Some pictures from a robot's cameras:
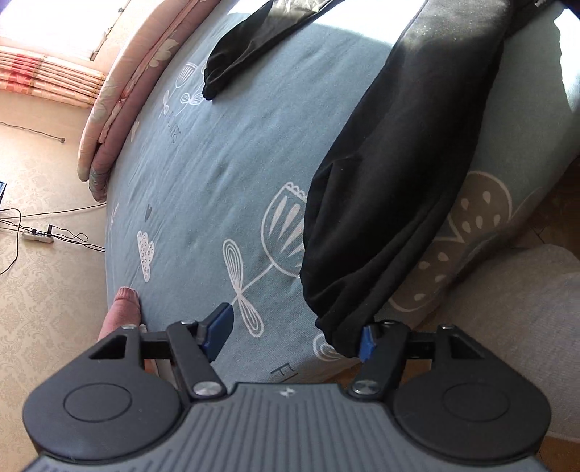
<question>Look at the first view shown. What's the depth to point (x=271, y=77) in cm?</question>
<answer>Roughly 32.6 centimeters from the viewpoint.</answer>
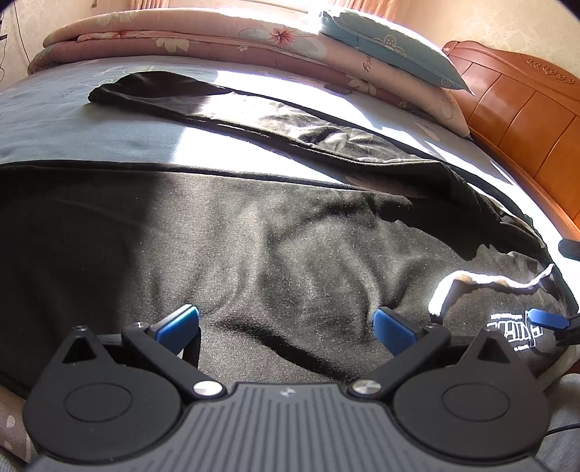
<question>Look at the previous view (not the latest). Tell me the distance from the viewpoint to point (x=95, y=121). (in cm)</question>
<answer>I'd estimate 80.0 centimeters.</answer>
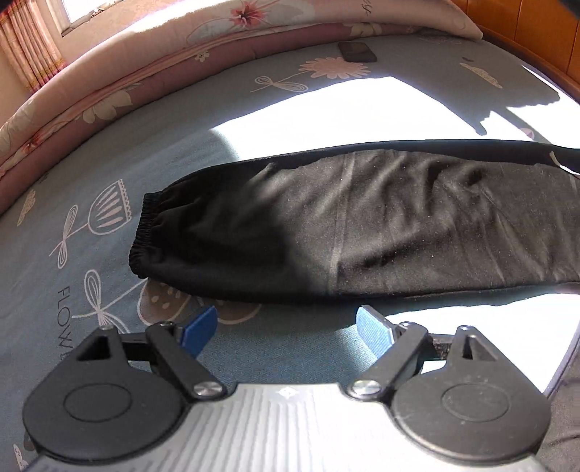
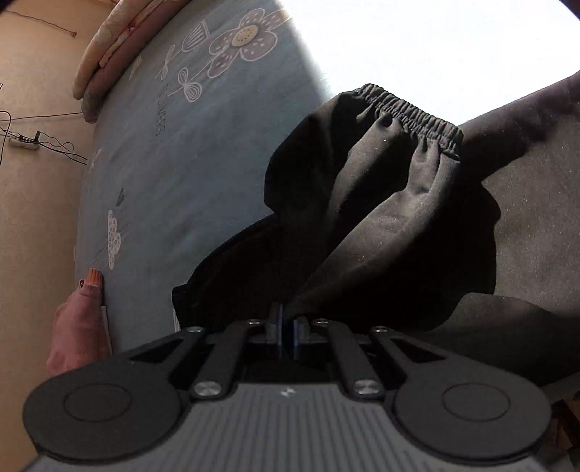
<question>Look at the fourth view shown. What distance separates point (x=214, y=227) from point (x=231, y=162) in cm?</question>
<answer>About 7.9 centimeters apart.</answer>
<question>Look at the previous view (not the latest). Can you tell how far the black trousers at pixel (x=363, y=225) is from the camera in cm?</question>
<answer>I'd estimate 26.2 centimeters.</answer>
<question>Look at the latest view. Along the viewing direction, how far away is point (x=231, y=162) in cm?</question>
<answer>The depth is 31.0 centimeters.</answer>
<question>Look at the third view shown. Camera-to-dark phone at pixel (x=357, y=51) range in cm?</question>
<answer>About 52.5 centimeters.</answer>
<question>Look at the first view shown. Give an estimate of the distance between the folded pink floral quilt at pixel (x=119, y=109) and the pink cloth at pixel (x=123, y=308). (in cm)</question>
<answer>About 84.6 centimeters.</answer>
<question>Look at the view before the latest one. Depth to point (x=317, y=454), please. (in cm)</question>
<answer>Somewhere near 4.1 centimeters.</answer>
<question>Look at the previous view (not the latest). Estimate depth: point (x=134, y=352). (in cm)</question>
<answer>The camera is 8.2 centimeters from point (x=134, y=352).</answer>
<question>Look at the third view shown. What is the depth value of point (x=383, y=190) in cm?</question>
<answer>It's roughly 28.1 centimeters from the lens.</answer>
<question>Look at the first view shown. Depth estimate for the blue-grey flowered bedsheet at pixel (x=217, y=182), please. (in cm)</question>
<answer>Its depth is about 35.7 centimeters.</answer>
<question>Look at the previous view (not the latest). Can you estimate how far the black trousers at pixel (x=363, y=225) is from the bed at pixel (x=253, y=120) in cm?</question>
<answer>Looks like 25.0 centimeters.</answer>
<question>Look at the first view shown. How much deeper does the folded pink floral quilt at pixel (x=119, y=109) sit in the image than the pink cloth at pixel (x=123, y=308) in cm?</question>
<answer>That's about 42.1 centimeters.</answer>
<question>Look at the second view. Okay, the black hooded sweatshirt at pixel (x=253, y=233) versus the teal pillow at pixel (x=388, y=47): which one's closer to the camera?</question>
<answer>The black hooded sweatshirt sits closer.</answer>
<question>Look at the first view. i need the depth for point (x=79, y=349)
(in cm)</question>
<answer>91.1 centimeters, roughly.</answer>
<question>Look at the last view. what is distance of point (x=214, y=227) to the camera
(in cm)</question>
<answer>Roughly 31.1 centimeters from the viewpoint.</answer>
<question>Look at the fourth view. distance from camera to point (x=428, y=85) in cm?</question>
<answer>It's roughly 19.5 centimeters from the lens.</answer>
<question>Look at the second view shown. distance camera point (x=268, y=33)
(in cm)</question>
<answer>The depth is 71.4 centimeters.</answer>
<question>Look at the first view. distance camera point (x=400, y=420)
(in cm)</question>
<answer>The depth is 4.7 centimeters.</answer>
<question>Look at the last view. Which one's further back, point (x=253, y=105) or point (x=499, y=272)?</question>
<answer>Point (x=253, y=105) is farther.</answer>
